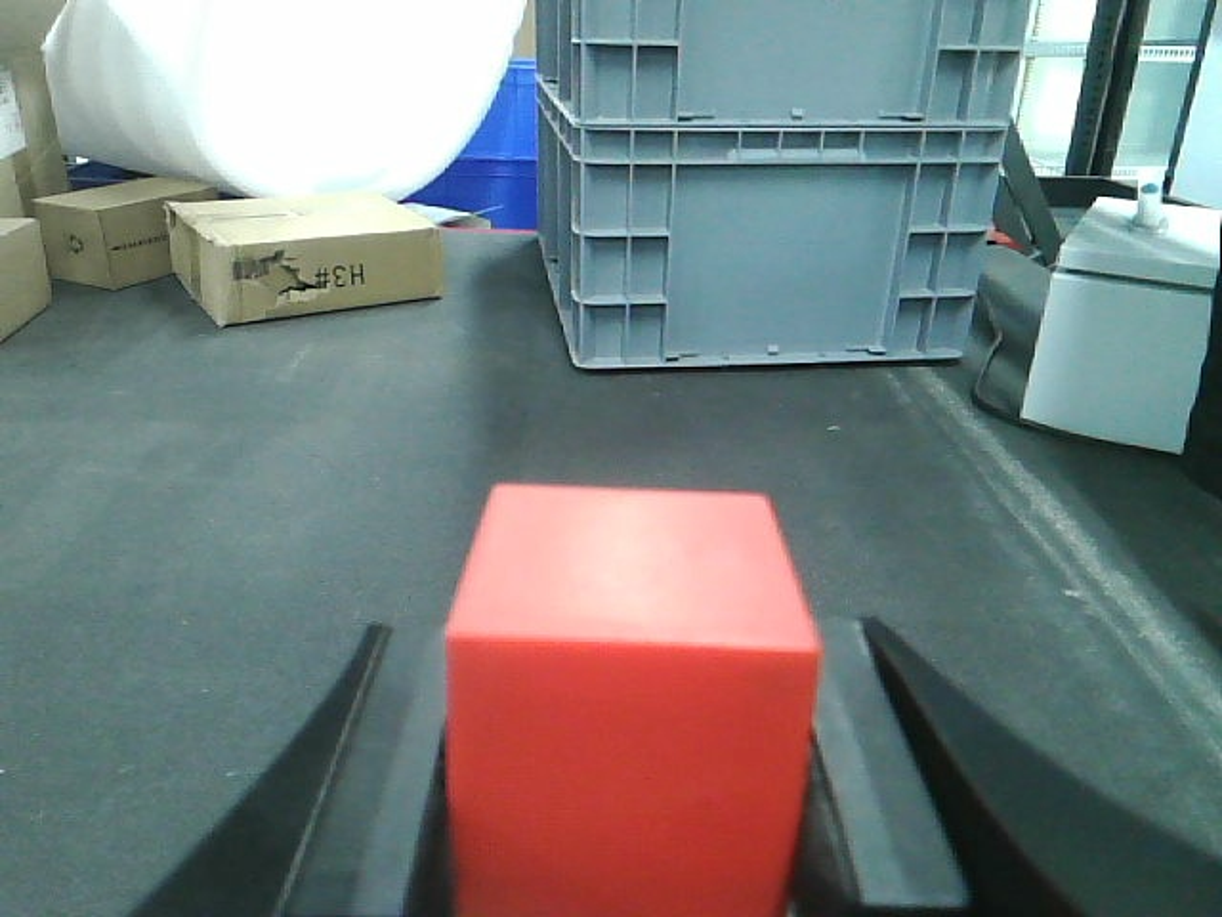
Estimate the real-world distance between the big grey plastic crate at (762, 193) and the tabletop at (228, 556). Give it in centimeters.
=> ~53.2 centimeters
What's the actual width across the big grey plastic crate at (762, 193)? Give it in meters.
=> ~0.212 meters
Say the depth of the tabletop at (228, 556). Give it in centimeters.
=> ~59.6 centimeters
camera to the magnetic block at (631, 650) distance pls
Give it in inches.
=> ~3.2 inches
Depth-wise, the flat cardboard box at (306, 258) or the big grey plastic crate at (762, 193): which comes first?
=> the big grey plastic crate
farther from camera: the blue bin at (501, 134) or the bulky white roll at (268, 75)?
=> the blue bin
